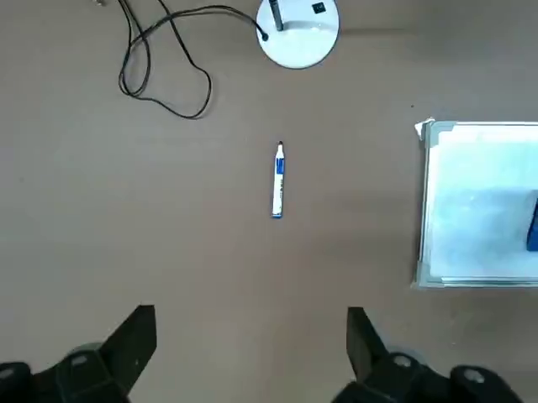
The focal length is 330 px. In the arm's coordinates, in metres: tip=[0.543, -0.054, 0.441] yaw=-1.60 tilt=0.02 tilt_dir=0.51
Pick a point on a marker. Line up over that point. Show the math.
Marker: at (276, 181)
Spot straight below the gripper: (272, 208)
Gap right in the picture ≈ 0.008 m
Gap up in the picture ≈ 0.048 m
Picture right, in the arm's axes = (cos(yaw), sin(yaw)) = (cos(-1.60), sin(-1.60)) = (-0.029, -1.000)
Picture up, in the arm's axes = (-sin(yaw), cos(yaw)) = (1.000, -0.029)
Move = gap right × picture right + gap up × picture up = 0.008 × (-0.029, -1.000) + 0.048 × (1.000, -0.029) = (0.048, -0.009) m
Goal = tip + move = (0.543, -0.054) + (0.048, -0.009) = (0.591, -0.063) m
Distance to move = √(0.048² + (-0.009)²) = 0.049 m
Lined up before the move (within 0.02 m)? 0.049 ≥ 0.02, so no
